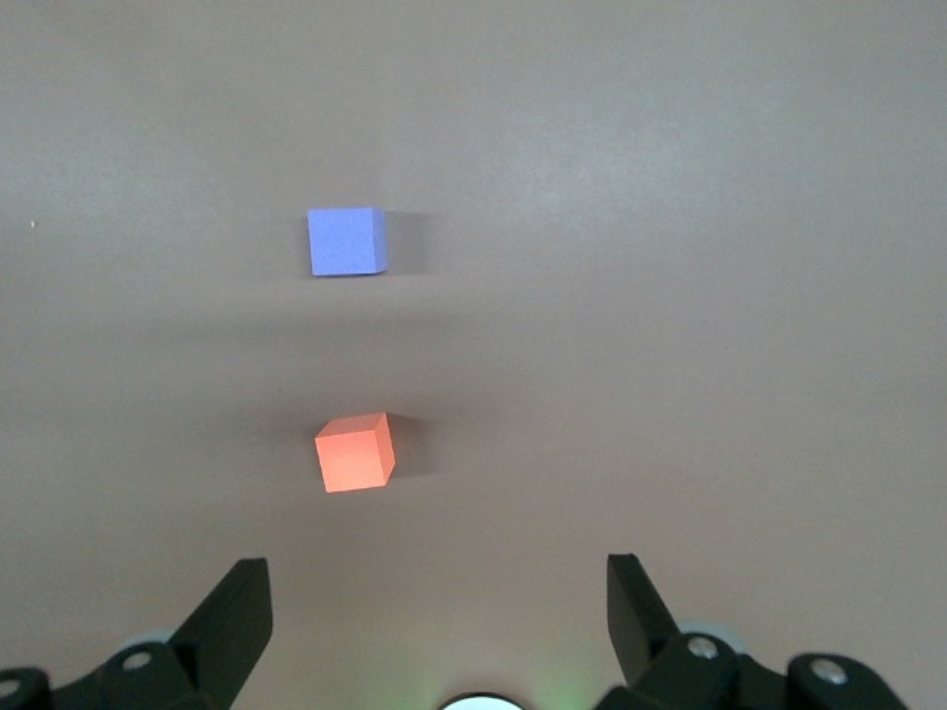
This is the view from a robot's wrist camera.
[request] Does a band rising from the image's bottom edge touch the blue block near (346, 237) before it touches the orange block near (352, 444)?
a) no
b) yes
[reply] a)
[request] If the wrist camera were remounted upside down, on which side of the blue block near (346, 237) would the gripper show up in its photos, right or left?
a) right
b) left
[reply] b)
